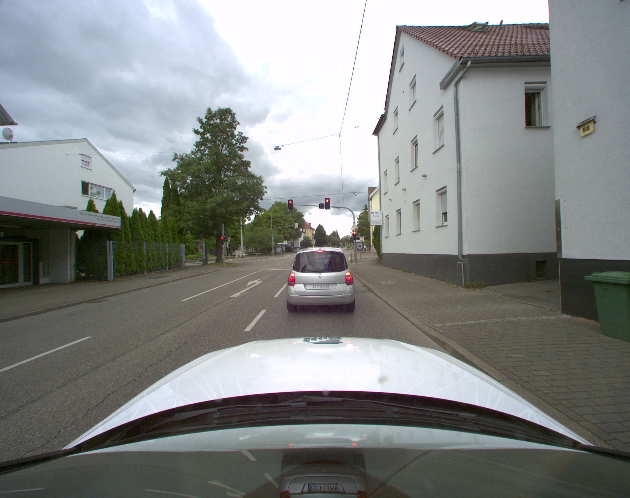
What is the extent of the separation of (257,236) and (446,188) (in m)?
45.8

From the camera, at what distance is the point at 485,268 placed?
7.49 m

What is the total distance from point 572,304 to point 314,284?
4.92 m

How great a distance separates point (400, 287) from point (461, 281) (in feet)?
6.21

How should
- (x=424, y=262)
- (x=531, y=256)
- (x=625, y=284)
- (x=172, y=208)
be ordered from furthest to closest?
(x=172, y=208), (x=424, y=262), (x=531, y=256), (x=625, y=284)

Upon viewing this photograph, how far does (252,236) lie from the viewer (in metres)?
50.8

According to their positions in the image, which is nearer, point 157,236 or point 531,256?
point 531,256

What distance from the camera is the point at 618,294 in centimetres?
327

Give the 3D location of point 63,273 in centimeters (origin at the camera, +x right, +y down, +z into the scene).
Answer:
(-1346, 135, 1240)

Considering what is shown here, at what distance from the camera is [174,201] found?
25433mm

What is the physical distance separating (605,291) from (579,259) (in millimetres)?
1077

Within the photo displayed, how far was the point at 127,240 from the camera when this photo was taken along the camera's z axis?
1378 centimetres

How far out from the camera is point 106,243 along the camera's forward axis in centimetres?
1285

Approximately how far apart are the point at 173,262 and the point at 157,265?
7.29 feet

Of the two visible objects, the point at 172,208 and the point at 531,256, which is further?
the point at 172,208

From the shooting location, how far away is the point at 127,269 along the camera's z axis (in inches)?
537

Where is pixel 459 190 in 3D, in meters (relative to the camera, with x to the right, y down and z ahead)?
(4.56, -1.83, 7.68)

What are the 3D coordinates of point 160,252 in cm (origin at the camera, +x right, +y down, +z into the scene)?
(-1135, 35, 1683)

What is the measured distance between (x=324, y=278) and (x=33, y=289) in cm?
1397

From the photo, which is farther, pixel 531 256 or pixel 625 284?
pixel 531 256

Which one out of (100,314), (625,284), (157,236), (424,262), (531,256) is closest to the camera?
(625,284)

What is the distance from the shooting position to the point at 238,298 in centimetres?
740

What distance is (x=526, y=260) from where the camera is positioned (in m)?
7.52
